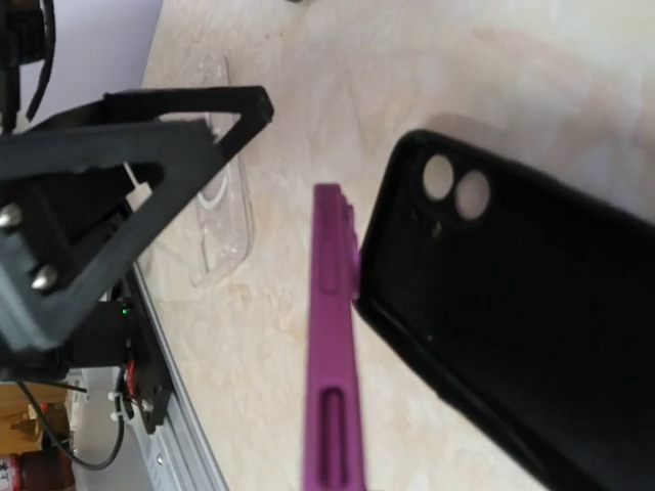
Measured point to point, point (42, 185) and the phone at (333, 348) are 0.161 metres apart.
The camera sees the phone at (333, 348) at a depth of 0.078 metres.
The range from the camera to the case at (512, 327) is 0.153 metres.
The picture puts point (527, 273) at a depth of 0.149 metres.
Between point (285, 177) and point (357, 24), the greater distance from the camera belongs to point (285, 177).
